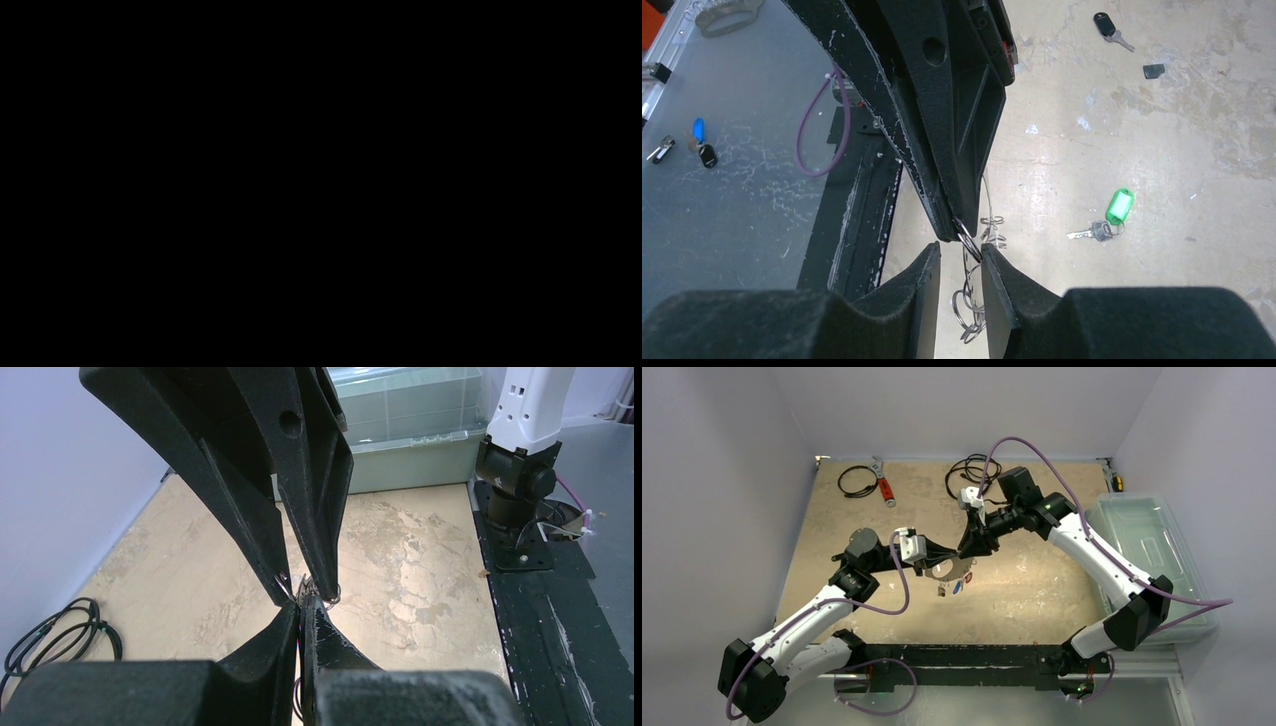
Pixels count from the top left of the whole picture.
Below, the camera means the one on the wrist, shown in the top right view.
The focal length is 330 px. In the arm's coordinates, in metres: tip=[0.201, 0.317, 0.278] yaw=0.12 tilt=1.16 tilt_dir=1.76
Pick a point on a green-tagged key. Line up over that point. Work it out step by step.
Green-tagged key: at (1109, 217)
Going straight down, the gripper lands at: (960, 241)
Error right in the picture ≈ 0.140 m
Error up in the picture ≈ 0.069 m
Picture right, in the arm's axes = (cos(yaw), sin(yaw)) = (cos(0.12), sin(0.12)) = (0.993, 0.120)
Picture up, in the arm's axes = (-sin(yaw), cos(yaw)) = (-0.120, 0.993)
Move = error right × picture right + error up × picture up = 0.140 × (0.993, 0.120) + 0.069 × (-0.120, 0.993) = (0.131, 0.085) m
Goal = tip + move = (0.201, 0.317) + (0.131, 0.085) = (0.332, 0.402) m
Distance to move = √(0.131² + 0.085²) = 0.156 m
Lined up already (within 0.02 m)? 0.156 ≥ 0.02, so no
